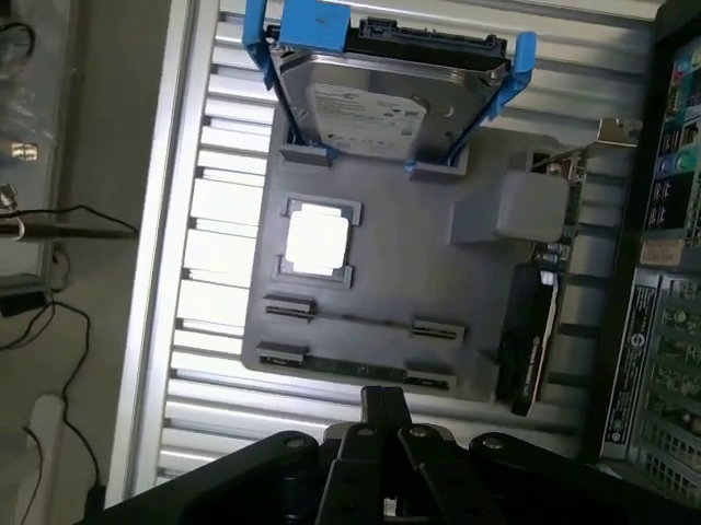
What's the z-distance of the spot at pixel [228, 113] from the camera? That's 33.2 cm.
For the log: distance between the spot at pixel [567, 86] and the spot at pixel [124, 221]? Best guess: 112.7 cm.
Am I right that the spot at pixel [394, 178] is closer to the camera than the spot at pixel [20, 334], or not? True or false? true
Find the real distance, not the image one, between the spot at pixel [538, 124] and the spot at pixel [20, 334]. My estimate is 143.6 cm.
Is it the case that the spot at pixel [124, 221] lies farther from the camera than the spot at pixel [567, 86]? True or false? true
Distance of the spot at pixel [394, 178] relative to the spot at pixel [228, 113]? Approximately 13.8 cm.
